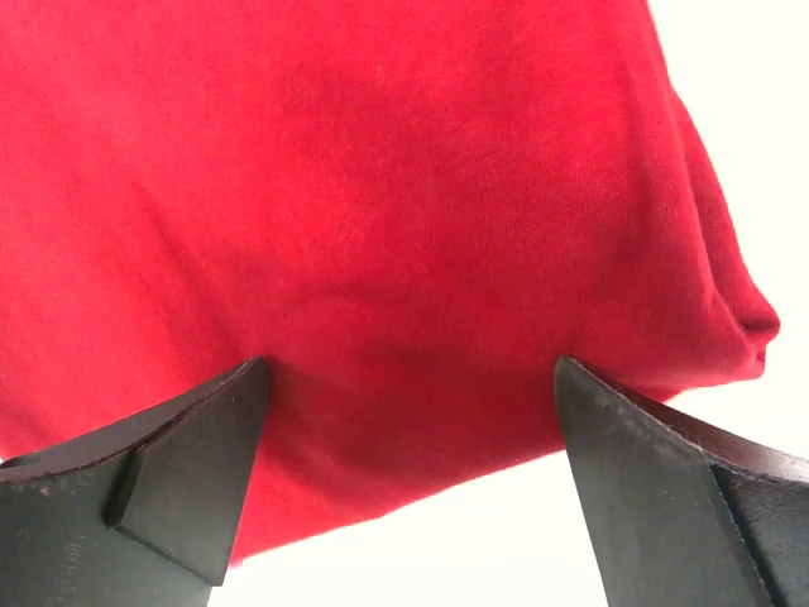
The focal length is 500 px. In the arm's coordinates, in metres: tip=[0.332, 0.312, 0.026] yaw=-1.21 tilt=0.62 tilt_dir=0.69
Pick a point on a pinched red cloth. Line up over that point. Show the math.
Pinched red cloth: at (413, 201)
Where the gripper would land: (410, 371)
Offset right in the picture ≈ 0.002 m
Offset up in the picture ≈ 0.050 m
Picture right, in the arm's axes = (cos(yaw), sin(yaw)) = (cos(-1.21), sin(-1.21)) = (0.353, -0.936)
Picture up, in the arm's axes = (-sin(yaw), cos(yaw)) = (0.936, 0.353)
Move = offset right × picture right + offset up × picture up = 0.002 × (0.353, -0.936) + 0.050 × (0.936, 0.353) = (0.048, 0.016) m
Goal = tip + move = (0.332, 0.312) + (0.048, 0.016) = (0.380, 0.328) m
Length of the move = √(0.048² + 0.016²) = 0.051 m
Lined up before moving (within 0.02 m)? 0.051 ≥ 0.02, so no
